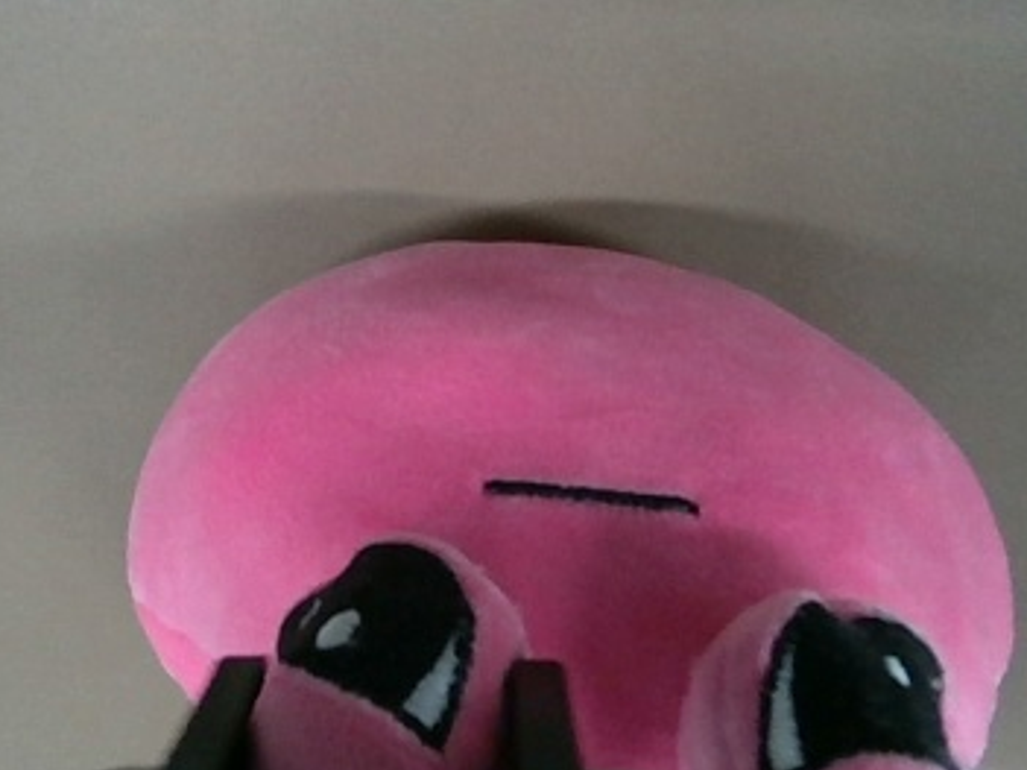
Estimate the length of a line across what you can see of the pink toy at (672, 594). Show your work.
Physical size ≈ 16.6 cm
Endpoints: (160, 652), (1006, 557)
Size in pixels = √((1006 − 160)² + (652 − 557)²) = 851 px
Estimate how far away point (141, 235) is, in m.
0.299
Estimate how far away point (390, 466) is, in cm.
19.8
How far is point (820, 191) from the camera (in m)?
0.283
